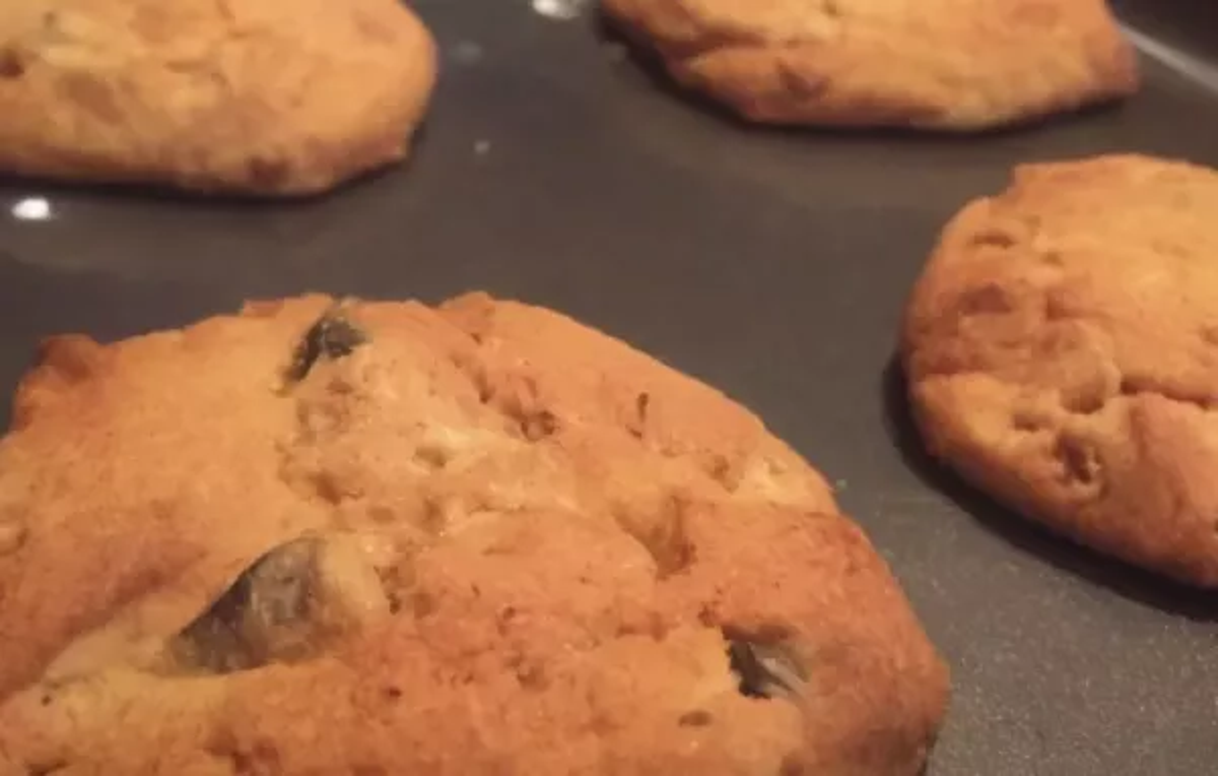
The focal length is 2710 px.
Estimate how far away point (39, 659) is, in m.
0.21
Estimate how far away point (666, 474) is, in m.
0.23
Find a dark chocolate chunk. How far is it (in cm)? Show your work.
Pixel: (258, 614)
Edge pixels: (191, 667), (319, 553)
Span in the image = sqrt((319 - 191)**2 + (667 - 553)**2) = 171 px
Physical span ~ 1.3 cm
Distance = focal length * physical span / span in the image = 2710 * 1.3 / 171 = 20.6 cm
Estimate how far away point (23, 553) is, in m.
0.22
